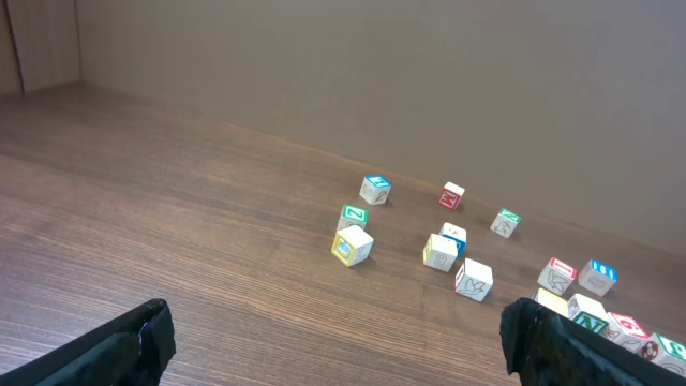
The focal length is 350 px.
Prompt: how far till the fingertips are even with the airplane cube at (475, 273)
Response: approx. 22.9 cm

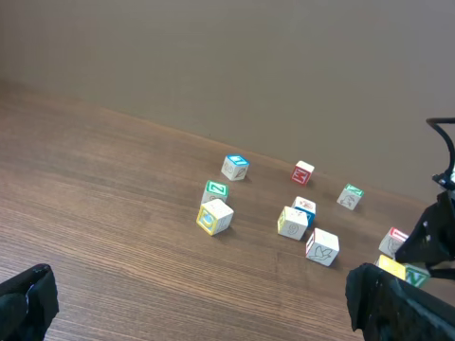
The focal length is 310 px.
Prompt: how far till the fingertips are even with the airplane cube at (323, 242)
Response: approx. 22.8 cm

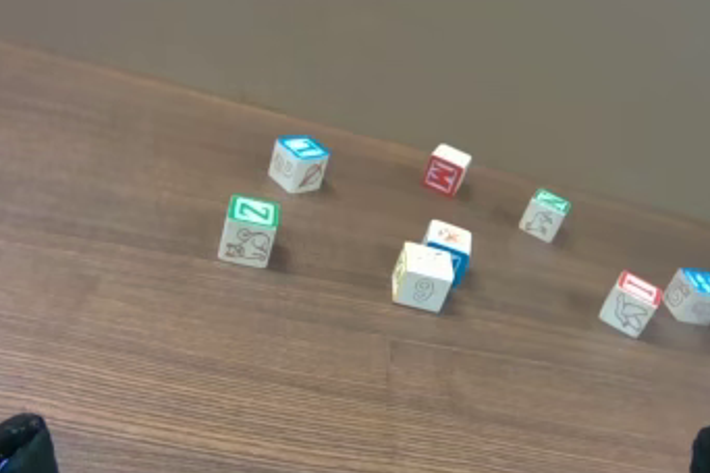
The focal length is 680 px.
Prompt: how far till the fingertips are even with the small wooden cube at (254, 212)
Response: approx. 28.8 cm

